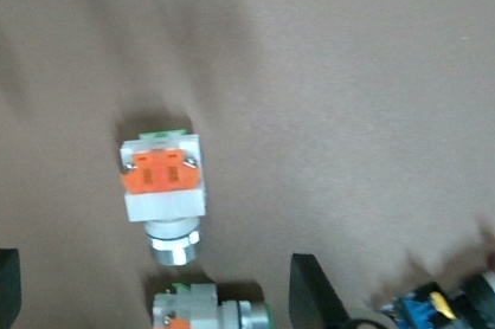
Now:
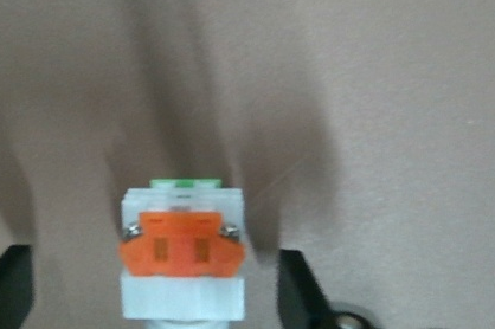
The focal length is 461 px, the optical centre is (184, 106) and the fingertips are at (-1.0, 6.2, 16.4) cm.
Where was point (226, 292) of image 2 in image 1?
[192, 198]
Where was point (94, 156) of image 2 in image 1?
[97, 116]
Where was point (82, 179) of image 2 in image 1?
[91, 127]
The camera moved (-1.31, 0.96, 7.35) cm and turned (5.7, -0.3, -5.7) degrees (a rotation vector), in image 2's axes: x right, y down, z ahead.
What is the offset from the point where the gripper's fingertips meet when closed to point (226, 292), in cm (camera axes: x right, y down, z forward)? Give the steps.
Match in image 1: (192, 198)
Lens distortion: small
With the camera's turn undone = (192, 198) rotated by (-5.7, 0.3, 5.7) degrees = (183, 247)
Disparity in y = 247 − 292 = -45 px
Pixels from centre = 247 − 106 = 141 px
Depth = (focal length × move down − pixels from centre × move ahead) ÷ disparity = (461 × 0.96 − 141 × 7.35) ÷ (-45) = (442.56 − 1036.35) ÷ (-45) = -593.79 ÷ (-45) = 13.2 cm
Right of the camera = (x − centre x) × depth ÷ focal length = (226 − 184) × 13.2 ÷ 461 = 1.2 cm
Down from the camera = (y − centre y) × depth ÷ focal length = (292 − 106) × 13.2 ÷ 461 = 5.3 cm
From the fingertips = (right, down, depth) − fingertips = (1.2, 5.3, 13.2) − (-1.0, 6.2, 16.4) = (2.2, -0.9, -3.2) cm
Between the fingers? maybe
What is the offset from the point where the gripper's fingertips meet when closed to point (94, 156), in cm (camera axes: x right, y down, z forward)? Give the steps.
Match in image 1: (97, 116)
Lens distortion: small
With the camera's turn undone = (97, 116) rotated by (-5.7, 0.3, 5.7) degrees = (96, 153)
Disparity in y = 153 − 156 = -3 px, too small to triangulate
Depth ≈ 15.8 cm
Right of the camera = (x − centre x) × depth ÷ focal length = (94 − 184) × 15.8 ÷ 461 = -3.1 cm
Down from the camera = (y − centre y) × depth ÷ focal length = (156 − 106) × 15.8 ÷ 461 = 1.7 cm
From the fingertips = (right, down, depth) − fingertips = (-3.1, 1.7, 15.8) − (-1.0, 6.2, 16.4) = (-2.1, -4.5, -0.6) cm
Between the fingers? no
